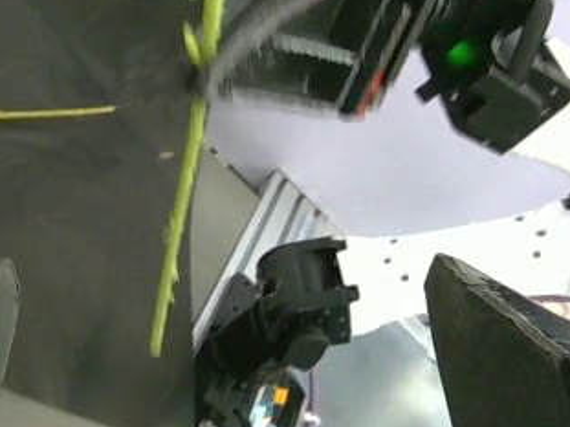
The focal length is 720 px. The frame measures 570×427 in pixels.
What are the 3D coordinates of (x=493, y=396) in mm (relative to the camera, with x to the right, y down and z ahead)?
(32, 29, 117)

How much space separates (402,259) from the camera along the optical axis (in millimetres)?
569

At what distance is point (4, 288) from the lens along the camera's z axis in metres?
0.14

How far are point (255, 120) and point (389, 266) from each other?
0.38m

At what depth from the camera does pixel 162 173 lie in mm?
736

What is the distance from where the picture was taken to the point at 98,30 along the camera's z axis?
2.523 ft

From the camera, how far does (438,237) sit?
57.2 centimetres

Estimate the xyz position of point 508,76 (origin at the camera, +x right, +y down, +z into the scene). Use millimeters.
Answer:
(115, -72, 381)

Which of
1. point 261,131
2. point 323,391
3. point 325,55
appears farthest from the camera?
point 261,131

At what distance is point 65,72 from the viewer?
2.336 ft

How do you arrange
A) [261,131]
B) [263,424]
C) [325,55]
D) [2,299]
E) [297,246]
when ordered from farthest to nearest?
1. [261,131]
2. [263,424]
3. [297,246]
4. [325,55]
5. [2,299]

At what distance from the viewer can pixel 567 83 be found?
40.4 cm

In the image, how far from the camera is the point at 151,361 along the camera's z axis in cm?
59.4

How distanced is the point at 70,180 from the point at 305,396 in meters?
0.30

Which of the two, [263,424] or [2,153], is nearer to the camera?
[2,153]

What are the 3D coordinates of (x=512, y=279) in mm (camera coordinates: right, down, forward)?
(162, 47, 537)

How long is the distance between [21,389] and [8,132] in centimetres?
23.6

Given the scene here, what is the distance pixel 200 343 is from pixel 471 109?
35.5cm

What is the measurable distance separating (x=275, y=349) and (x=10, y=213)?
9.50 inches

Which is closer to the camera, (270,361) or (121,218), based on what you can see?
(270,361)

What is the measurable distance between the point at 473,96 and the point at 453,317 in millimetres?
273

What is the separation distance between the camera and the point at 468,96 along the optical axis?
387mm

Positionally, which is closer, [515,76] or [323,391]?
[515,76]
